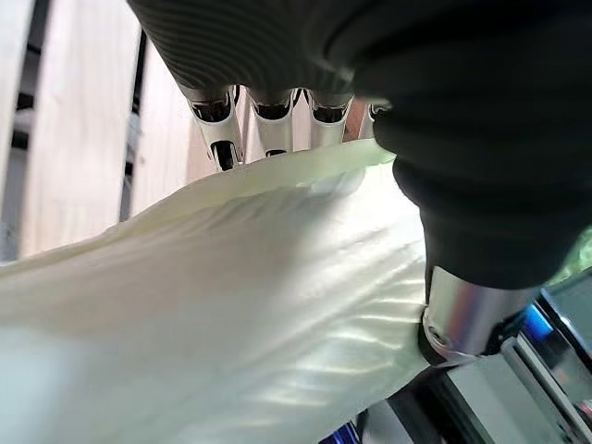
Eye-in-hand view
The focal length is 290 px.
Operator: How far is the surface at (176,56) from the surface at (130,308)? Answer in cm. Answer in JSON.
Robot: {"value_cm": 9.3}
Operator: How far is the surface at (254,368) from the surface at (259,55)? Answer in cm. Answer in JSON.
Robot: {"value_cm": 10.2}
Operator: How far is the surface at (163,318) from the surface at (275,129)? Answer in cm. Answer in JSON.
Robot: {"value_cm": 9.4}
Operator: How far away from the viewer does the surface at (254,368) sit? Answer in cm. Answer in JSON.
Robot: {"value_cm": 11.1}
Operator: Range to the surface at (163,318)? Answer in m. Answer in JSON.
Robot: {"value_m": 0.117}
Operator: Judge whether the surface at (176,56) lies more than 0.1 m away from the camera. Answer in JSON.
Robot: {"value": false}
